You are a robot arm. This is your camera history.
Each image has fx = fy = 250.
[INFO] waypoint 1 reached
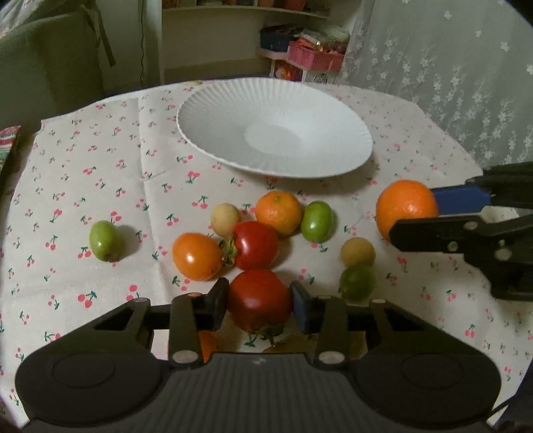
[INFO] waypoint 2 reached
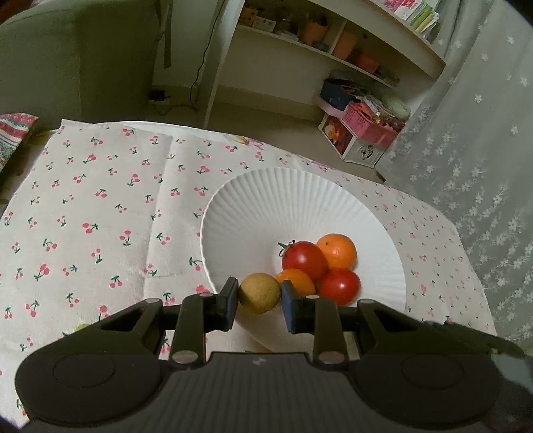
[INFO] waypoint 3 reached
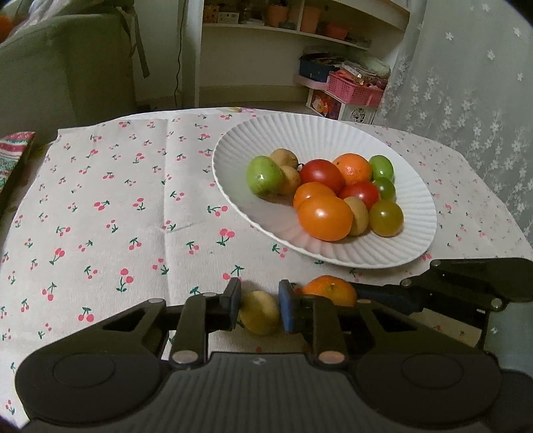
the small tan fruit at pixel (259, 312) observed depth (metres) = 0.137
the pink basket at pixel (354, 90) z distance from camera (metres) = 0.952
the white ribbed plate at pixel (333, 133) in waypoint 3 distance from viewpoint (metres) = 0.270
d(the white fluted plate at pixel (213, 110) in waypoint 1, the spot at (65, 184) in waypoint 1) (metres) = 0.192
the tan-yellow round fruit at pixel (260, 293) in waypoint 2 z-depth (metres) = 0.138
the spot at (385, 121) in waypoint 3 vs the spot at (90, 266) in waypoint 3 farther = spot at (385, 121) in waypoint 3
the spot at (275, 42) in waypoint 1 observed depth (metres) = 1.044
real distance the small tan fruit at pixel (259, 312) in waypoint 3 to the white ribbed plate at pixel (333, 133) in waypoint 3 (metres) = 0.226
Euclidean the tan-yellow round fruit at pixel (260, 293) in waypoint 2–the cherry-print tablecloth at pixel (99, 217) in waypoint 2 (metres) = 0.180
